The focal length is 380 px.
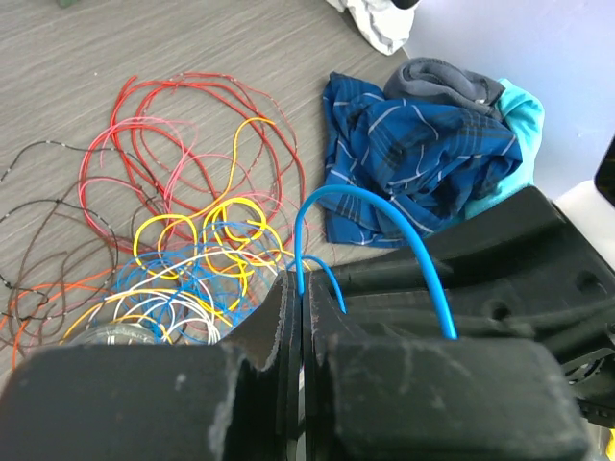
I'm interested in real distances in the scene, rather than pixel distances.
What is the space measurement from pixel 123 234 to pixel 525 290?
1.255 ft

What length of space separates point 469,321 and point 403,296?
27mm

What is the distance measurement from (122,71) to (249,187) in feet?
0.633

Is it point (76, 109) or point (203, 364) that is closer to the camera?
point (203, 364)

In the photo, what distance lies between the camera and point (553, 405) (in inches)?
1.21

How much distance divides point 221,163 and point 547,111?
0.483m

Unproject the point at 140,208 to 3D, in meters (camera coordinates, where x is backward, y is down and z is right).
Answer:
(-0.413, -0.026, -0.184)

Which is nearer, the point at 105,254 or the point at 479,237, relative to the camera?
the point at 479,237

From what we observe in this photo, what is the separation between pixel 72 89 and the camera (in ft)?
1.316

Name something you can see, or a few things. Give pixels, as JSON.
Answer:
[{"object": "single blue cable", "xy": [300, 254]}]

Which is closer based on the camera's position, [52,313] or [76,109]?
[52,313]

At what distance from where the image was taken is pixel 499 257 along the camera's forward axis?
16.4 centimetres

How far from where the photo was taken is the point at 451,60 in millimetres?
612

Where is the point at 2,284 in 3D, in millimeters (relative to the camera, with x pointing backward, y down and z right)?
(-356, 50, -292)

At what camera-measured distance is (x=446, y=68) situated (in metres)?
0.462

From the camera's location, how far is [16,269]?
0.362 metres

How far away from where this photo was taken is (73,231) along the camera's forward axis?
1.263 feet

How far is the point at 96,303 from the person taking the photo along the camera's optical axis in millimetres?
385
